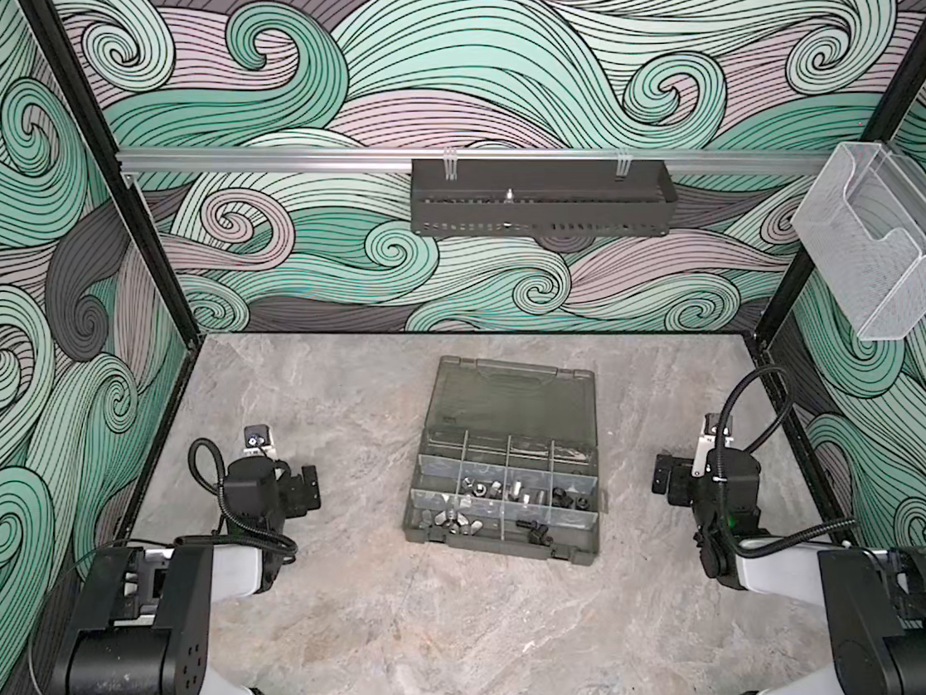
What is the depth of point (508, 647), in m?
0.848
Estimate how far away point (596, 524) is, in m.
0.929
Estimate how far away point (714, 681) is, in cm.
81.7
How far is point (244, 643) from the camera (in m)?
0.847
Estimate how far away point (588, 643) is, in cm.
85.0
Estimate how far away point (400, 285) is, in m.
1.178
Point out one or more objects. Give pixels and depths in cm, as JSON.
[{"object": "black hex bolt", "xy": [537, 536], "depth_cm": 93.4}]
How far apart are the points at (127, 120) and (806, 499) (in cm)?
124.3
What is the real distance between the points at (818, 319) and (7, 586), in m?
1.340
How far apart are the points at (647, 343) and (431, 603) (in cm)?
67.8
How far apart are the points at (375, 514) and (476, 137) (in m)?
0.627
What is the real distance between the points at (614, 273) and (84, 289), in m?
0.916
